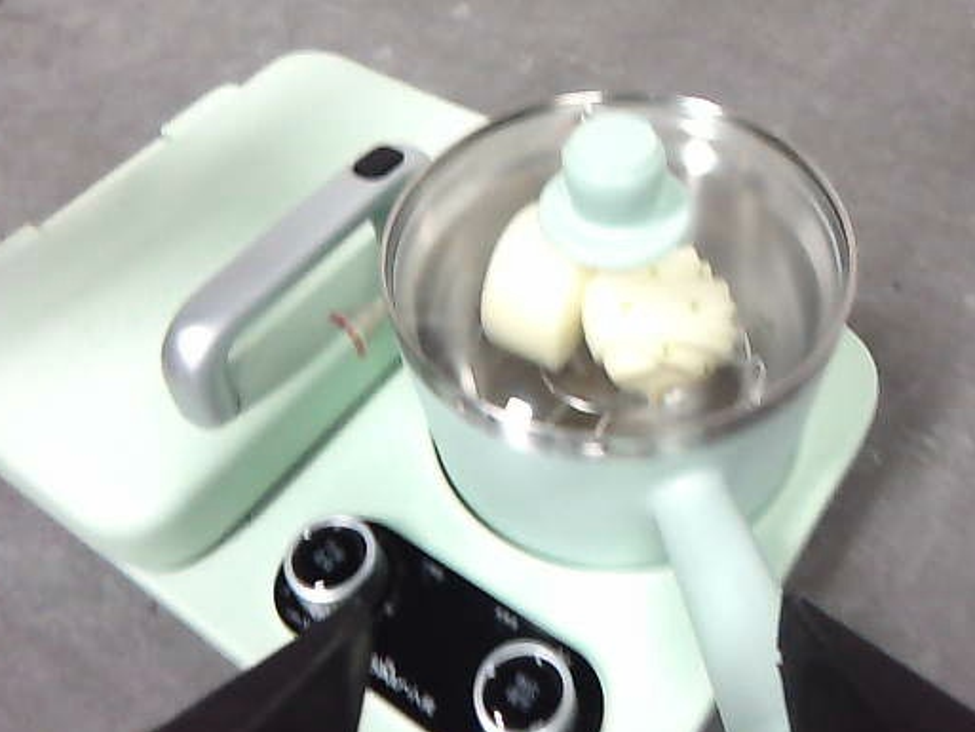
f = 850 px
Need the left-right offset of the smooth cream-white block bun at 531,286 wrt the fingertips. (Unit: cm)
Left: 1.5 cm

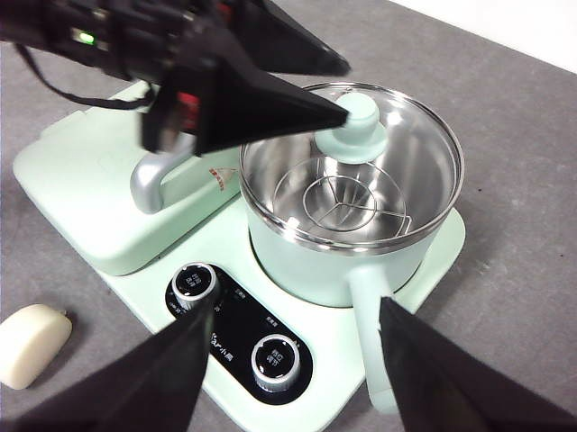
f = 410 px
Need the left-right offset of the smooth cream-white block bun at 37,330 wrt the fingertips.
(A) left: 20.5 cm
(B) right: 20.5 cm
A

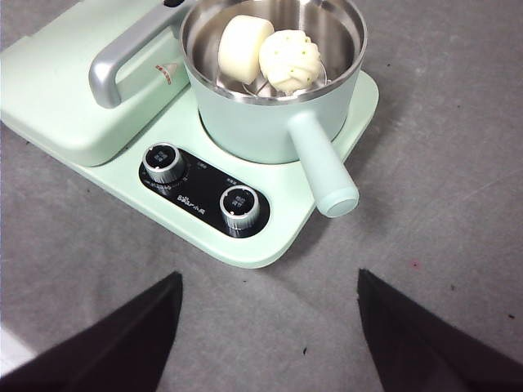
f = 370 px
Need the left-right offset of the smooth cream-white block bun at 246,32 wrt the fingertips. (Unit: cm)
Left: 2.0 cm

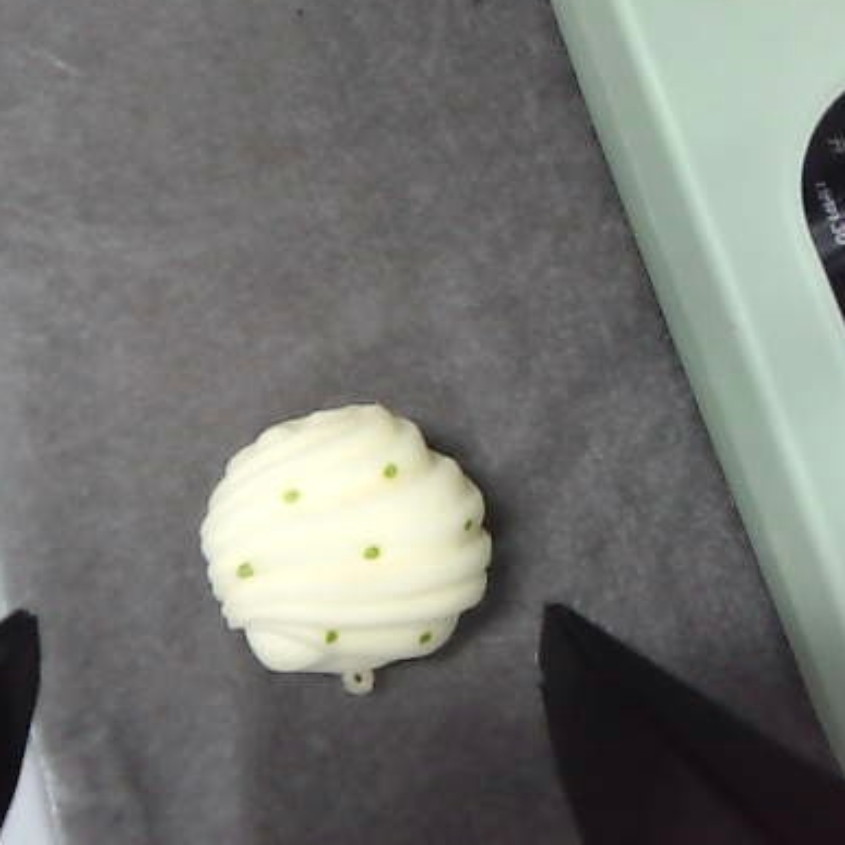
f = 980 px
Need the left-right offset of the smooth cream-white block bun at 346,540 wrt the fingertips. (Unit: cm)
Right: 1.0 cm

